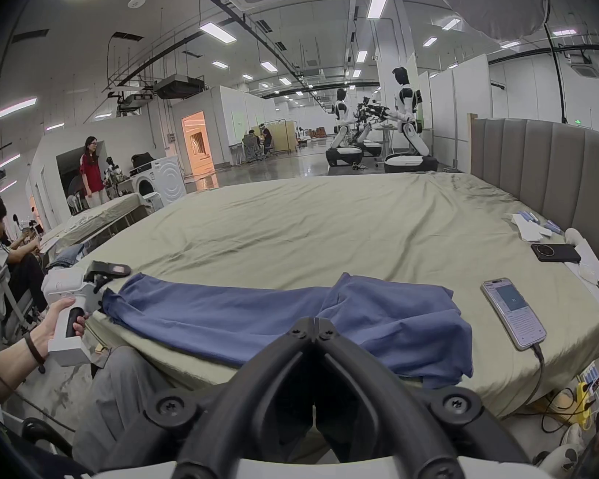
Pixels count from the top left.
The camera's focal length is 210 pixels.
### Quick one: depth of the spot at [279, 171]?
about 470.9 centimeters

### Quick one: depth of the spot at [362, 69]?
about 606.4 centimeters

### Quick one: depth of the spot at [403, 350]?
about 18.5 centimeters

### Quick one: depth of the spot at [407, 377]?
about 17.9 centimeters

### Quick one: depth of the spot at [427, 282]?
about 31.7 centimeters

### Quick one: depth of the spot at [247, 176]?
about 480.5 centimeters

